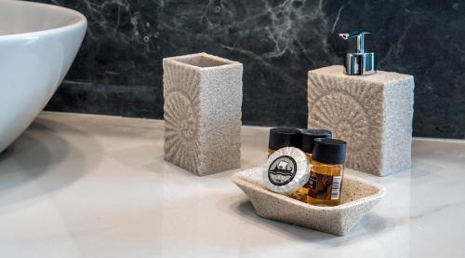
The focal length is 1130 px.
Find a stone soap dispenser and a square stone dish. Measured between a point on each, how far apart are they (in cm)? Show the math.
Stone soap dispenser: at (364, 110), depth ≈ 106.8 cm
Square stone dish: at (306, 211), depth ≈ 93.2 cm
Difference across the image ≈ 10.7 cm
Depth difference = 106.8 - 93.2 = 13.6 cm
Distance = √(difference across the image² + depth difference²) = √(10.7² + 13.6²) = 17.3 cm
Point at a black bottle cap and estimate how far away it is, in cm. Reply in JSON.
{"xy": [329, 151], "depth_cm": 94.2}
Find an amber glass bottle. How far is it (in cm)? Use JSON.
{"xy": [308, 151], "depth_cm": 97.9}
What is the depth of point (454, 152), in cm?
115.7
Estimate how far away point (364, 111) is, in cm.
106.8
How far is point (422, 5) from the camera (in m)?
1.15
